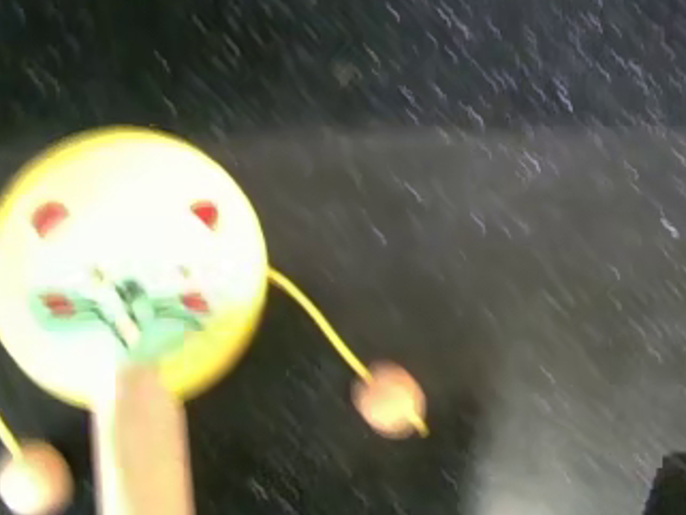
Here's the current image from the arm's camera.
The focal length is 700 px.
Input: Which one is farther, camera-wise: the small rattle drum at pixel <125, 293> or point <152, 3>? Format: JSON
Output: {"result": "point <152, 3>"}
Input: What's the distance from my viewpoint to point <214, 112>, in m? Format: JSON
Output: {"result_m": 0.136}
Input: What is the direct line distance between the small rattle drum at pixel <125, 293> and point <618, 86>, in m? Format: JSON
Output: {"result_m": 0.109}
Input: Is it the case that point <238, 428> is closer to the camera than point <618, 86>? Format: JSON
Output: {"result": true}
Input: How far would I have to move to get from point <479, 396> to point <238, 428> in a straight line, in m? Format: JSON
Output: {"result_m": 0.046}
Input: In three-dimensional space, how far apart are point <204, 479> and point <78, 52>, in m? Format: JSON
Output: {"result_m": 0.085}
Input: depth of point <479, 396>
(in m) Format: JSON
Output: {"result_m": 0.136}
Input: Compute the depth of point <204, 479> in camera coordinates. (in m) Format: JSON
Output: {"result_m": 0.127}
